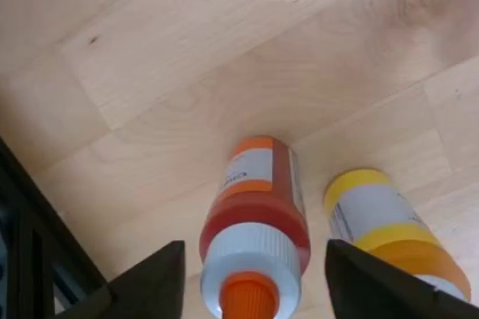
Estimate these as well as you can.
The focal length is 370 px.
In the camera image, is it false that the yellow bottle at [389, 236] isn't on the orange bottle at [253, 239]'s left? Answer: no
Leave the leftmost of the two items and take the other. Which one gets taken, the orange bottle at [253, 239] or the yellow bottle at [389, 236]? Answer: the yellow bottle
